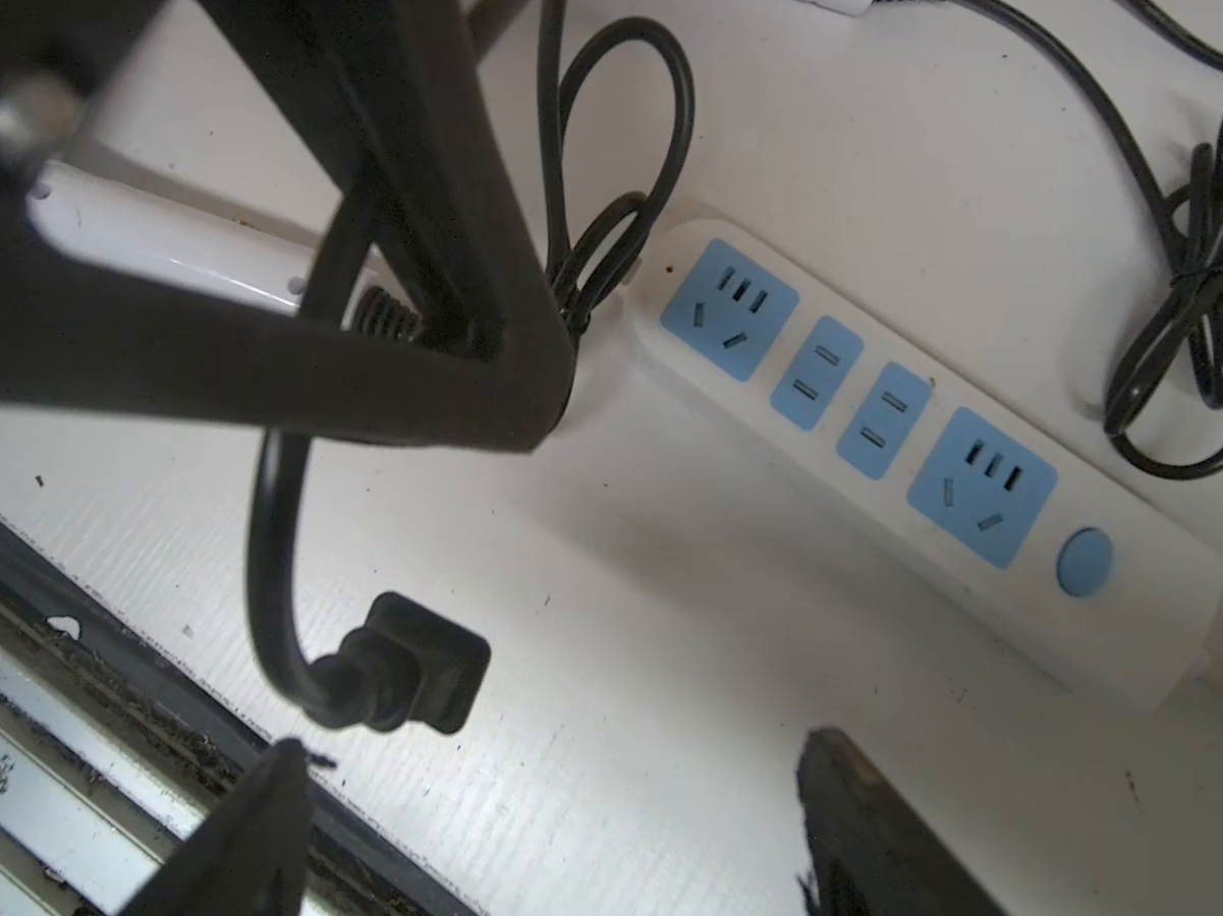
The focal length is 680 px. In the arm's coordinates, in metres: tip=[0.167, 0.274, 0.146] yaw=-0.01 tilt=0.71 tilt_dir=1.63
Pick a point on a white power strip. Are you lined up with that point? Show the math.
White power strip: at (927, 447)
Going straight down, the gripper lands at: (565, 666)
Offset right in the picture ≈ 0.111 m
Offset up in the picture ≈ 0.064 m
Picture right, in the arm's axes = (cos(yaw), sin(yaw)) = (cos(-0.01), sin(-0.01)) = (1.000, -0.010)
Picture up, in the arm's axes = (-sin(yaw), cos(yaw)) = (0.010, 1.000)
Move = offset right × picture right + offset up × picture up = 0.111 × (1.000, -0.010) + 0.064 × (0.010, 1.000) = (0.112, 0.063) m
Goal = tip + move = (0.167, 0.274) + (0.112, 0.063) = (0.279, 0.337) m
Distance to move = √(0.112² + 0.063²) = 0.129 m
Lined up (within 0.02 m)? 0.129 ≥ 0.02, so no
